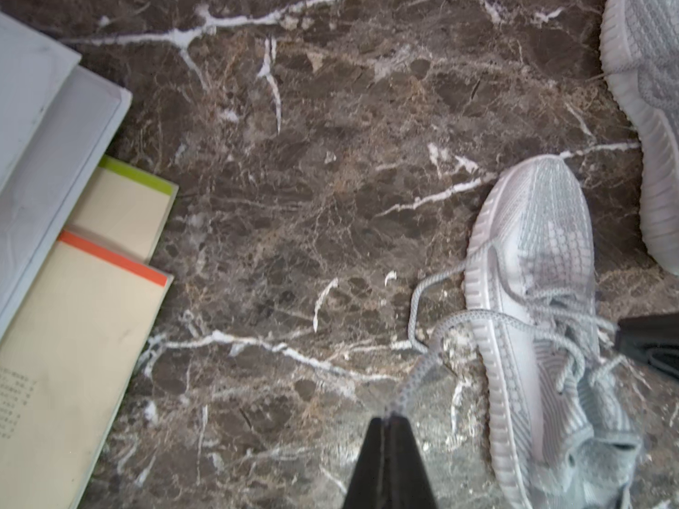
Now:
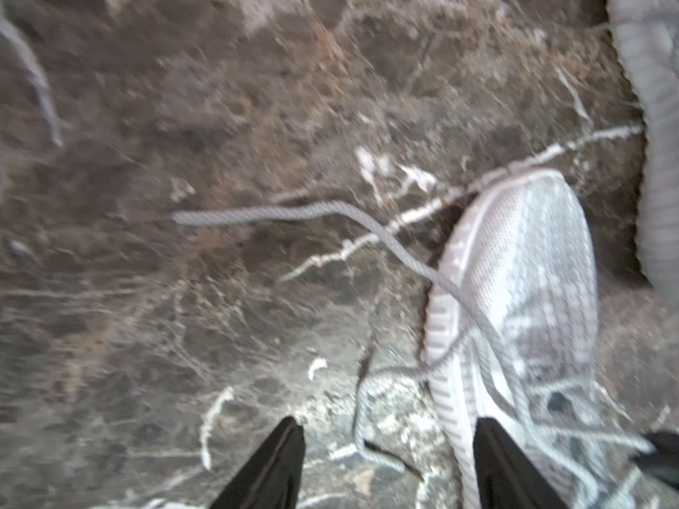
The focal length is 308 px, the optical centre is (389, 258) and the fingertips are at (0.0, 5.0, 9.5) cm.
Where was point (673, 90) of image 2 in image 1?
[651, 113]
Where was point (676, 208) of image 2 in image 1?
[663, 194]
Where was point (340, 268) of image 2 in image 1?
[411, 214]
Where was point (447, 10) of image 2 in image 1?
[489, 69]
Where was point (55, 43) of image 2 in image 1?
[287, 84]
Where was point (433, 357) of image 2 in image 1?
[469, 277]
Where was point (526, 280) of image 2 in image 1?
[536, 224]
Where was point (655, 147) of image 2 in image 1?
[647, 155]
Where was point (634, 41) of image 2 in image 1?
[621, 85]
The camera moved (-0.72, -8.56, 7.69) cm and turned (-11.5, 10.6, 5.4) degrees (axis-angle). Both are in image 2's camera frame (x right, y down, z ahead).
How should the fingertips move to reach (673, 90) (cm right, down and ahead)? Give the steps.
Same point in image 1: (651, 113)
Lens distortion: small
Corrected for the turn = (651, 113) rotated by (11.5, -10.6, -5.4) degrees = (573, 32)
Shift in x = 573 - 673 = -100 px
Pixels from centre = 573 - 389 = 184 px
Depth = (focal length * move right - pixels from centre * move ahead) / shift = (308 * (-0.72) - 184 * 7.69) / (-100) = (-221.76 - 1414.96) / (-100) = -1636.72 / (-100) = 16.4 cm
Right of the camera ~ 15.3 cm
Down from the camera ~ -8.5 cm
From the fingertips = (right, down, depth) - fingertips = (15.3, -8.5, 16.4) - (0.0, 5.0, 9.5) = (15.3, -13.5, 6.9) cm
Would closing now pinch that exact spot? no
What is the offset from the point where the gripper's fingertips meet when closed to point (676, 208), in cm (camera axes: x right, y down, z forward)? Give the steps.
Same point in image 1: (663, 194)
Lens distortion: small
Corrected for the turn = (663, 194) rotated by (11.5, -10.6, -5.4) degrees = (579, 117)
Shift in x = 579 - 676 = -97 px
Pixels from centre = 579 - 389 = 190 px
Depth = (focal length * move right - pixels from centre * move ahead) / shift = (308 * (-0.72) - 190 * 7.69) / (-97) = (-221.76 - 1461.1) / (-97) = -1682.86 / (-97) = 17.3 cm
Right of the camera = (x - centre x) * depth / focal length = (676 - 389) * 17.3 / 308 = 16.1 cm
Down from the camera = (y - centre y) * depth / focal length = (208 - 258) * 17.3 / 308 = -2.8 cm
From the fingertips = (right, down, depth) - fingertips = (16.1, -2.8, 17.3) - (0.0, 5.0, 9.5) = (16.1, -7.8, 7.8) cm
Would closing now pinch that exact spot? no
